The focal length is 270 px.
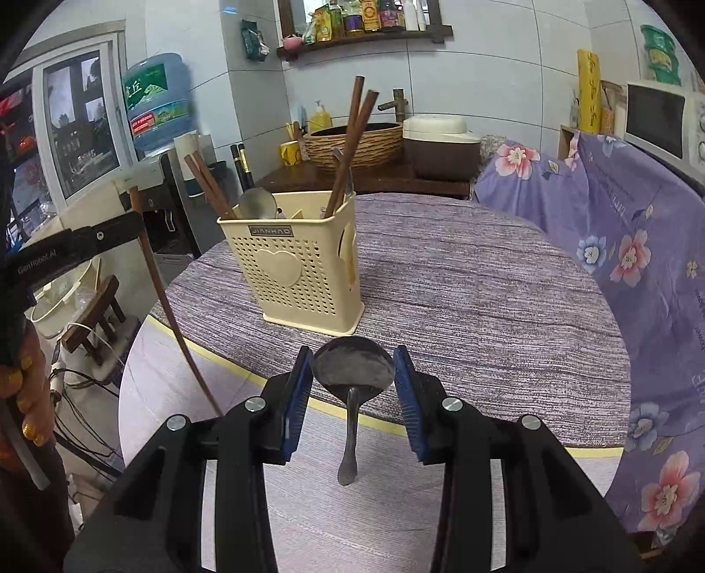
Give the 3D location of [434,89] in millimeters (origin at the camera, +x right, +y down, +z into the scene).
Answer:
(344, -823, 891)

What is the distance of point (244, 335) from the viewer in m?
0.339

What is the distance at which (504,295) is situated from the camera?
331mm

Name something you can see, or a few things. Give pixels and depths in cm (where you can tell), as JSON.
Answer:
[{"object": "flowered purple cloth", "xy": [617, 247]}, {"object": "round table", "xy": [485, 282], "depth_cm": 35.6}, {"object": "metal spoon", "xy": [353, 375], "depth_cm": 12.6}]

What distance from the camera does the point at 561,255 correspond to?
1.205 ft

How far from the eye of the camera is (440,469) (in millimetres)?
183

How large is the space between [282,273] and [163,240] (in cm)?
100.6

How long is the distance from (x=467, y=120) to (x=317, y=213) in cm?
104.1

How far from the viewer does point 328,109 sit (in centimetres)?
106.6

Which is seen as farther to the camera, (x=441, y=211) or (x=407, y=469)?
(x=441, y=211)

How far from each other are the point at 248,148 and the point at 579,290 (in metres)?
1.105

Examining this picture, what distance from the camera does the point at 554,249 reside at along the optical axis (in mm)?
383

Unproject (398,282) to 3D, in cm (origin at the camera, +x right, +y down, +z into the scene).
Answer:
(6.5, -0.3, 38.4)

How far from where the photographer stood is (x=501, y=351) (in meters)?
0.266

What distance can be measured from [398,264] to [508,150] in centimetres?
56.9

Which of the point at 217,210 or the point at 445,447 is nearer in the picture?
the point at 445,447

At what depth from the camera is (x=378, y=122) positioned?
1.046m

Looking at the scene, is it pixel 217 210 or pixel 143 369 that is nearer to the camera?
pixel 217 210
